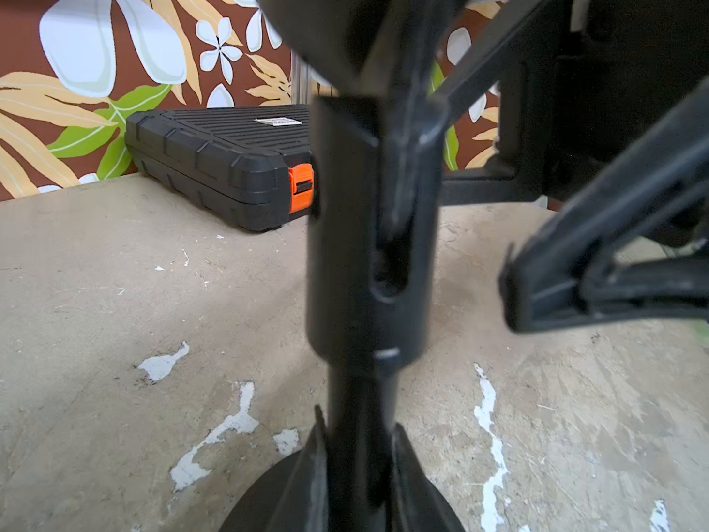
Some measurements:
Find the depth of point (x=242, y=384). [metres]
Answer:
0.209 metres
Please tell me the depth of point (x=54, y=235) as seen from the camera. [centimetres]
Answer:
32.0 centimetres
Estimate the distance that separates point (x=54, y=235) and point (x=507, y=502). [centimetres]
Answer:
42.3 centimetres
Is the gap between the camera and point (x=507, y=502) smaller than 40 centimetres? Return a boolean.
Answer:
True
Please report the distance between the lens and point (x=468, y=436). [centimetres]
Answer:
19.7 centimetres
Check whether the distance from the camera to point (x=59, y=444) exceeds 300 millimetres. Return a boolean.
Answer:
False
